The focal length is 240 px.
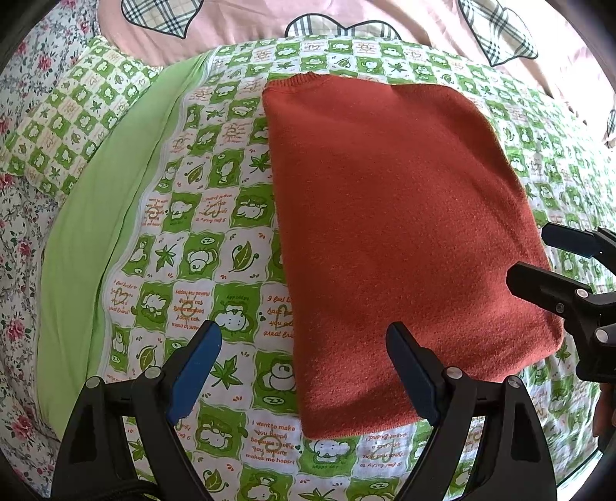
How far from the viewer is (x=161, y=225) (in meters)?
0.207

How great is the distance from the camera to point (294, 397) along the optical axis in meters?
0.142

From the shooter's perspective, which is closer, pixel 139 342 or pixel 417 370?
pixel 417 370

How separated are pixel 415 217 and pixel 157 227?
0.231 m

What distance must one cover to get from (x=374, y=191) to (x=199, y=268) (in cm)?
14.9

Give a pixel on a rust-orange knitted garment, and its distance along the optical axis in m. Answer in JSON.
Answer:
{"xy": [400, 239], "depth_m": 0.137}

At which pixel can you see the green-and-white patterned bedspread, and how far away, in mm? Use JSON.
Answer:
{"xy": [200, 239], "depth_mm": 197}

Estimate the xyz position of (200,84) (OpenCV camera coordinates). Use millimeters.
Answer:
(-163, -275, 277)

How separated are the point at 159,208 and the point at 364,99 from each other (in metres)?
0.238

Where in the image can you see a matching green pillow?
(69,115)

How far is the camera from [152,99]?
301 millimetres

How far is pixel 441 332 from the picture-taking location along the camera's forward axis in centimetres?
12.3

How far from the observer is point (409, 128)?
0.566 ft

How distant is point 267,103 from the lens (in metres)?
0.194

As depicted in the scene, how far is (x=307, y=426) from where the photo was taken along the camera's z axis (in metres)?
0.118

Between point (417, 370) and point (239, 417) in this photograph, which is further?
point (239, 417)

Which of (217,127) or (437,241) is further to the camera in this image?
(217,127)

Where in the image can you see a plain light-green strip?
[96, 239]

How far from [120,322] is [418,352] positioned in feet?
0.767

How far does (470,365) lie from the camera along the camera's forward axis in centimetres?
11.5

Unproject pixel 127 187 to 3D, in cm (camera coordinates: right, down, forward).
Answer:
(-22.5, -9.0, 23.4)
